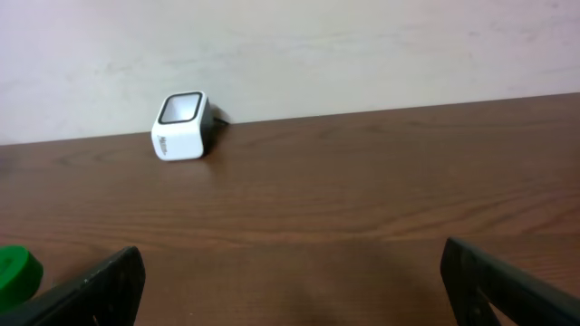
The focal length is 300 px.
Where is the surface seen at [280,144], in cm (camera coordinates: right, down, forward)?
(-1.2, -3.0, 51.1)

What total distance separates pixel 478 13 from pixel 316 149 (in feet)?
1.121

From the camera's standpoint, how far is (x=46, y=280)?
1.059ft

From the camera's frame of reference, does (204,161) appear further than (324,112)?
No

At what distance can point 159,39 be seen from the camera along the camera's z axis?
1.752 ft

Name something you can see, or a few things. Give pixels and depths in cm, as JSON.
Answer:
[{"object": "scanner", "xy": [182, 125], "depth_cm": 47.8}]

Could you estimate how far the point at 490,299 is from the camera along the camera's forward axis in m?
0.074

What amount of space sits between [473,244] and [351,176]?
16.6cm

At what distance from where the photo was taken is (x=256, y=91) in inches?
22.42

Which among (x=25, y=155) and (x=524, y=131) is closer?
(x=524, y=131)

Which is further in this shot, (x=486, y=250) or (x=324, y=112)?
(x=324, y=112)

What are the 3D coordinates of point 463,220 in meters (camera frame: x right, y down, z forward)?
(0.189, 0.063, 0.313)

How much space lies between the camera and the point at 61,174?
526 millimetres

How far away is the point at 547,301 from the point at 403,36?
52.1 cm

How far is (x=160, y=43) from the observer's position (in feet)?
1.767

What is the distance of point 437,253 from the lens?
283mm

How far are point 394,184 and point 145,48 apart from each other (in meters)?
0.498

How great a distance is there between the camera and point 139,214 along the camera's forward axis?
399 mm
